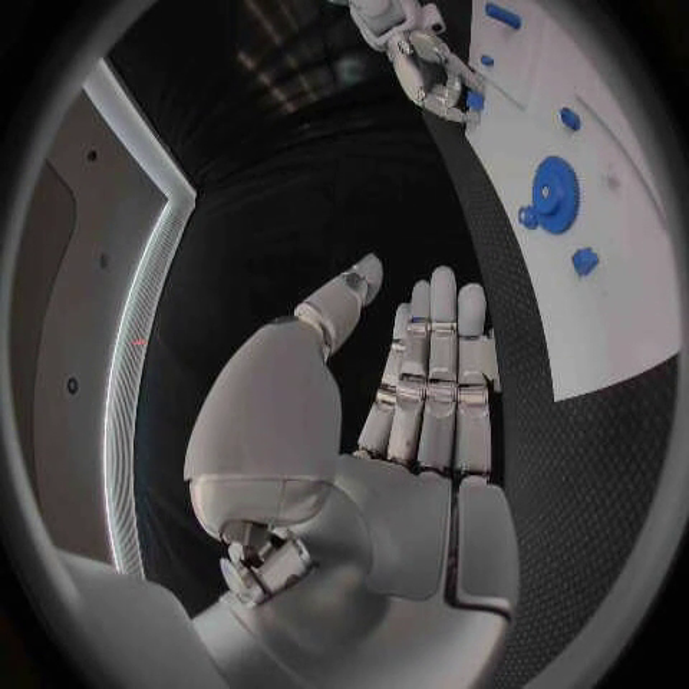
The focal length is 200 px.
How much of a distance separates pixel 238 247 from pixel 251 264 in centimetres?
18.3

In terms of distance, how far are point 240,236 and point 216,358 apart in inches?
23.09

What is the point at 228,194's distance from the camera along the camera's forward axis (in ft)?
3.713

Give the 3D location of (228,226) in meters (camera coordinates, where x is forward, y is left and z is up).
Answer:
(1.025, 0.754, 0.602)

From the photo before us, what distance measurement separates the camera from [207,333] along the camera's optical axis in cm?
83.6

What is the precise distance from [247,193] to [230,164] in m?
0.377

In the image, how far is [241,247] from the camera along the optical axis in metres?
0.938

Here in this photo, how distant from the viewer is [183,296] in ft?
3.168

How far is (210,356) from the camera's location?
79.7 centimetres

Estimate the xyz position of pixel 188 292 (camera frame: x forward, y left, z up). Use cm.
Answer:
(96.0, 98.5, 25.6)

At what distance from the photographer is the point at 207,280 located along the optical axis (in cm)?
93.8

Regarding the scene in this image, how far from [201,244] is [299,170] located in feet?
2.547

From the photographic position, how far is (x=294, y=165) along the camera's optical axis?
3.350ft

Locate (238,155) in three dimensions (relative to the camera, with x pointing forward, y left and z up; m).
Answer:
(1.060, 0.805, 1.125)

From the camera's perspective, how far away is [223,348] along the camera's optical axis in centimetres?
79.1

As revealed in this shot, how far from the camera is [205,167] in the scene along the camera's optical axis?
1050 mm
